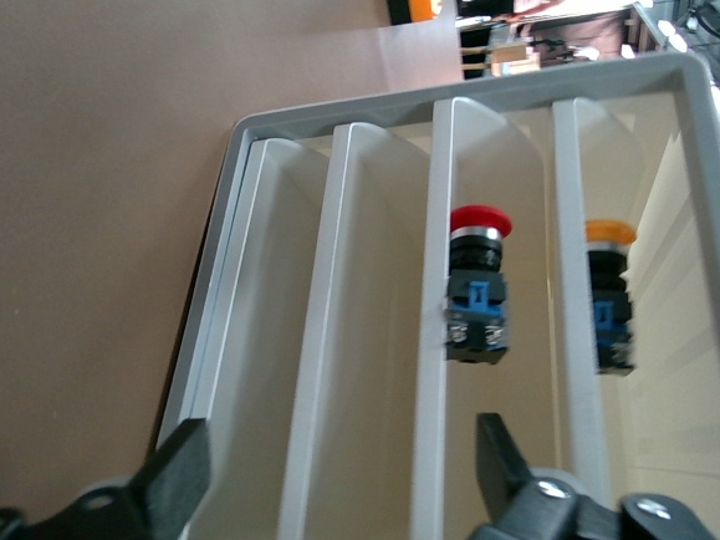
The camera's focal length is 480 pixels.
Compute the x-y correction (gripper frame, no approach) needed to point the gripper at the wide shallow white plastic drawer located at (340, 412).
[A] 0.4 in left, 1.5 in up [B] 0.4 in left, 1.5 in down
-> [B]
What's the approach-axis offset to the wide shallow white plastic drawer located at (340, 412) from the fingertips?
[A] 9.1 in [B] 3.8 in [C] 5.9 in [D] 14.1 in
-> [B]
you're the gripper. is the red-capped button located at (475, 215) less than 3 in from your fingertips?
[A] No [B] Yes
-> [A]
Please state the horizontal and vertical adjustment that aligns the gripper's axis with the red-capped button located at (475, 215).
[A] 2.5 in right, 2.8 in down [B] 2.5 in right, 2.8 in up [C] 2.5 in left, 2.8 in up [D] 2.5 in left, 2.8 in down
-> [B]
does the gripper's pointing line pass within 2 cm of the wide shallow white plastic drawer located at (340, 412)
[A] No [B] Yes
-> [A]
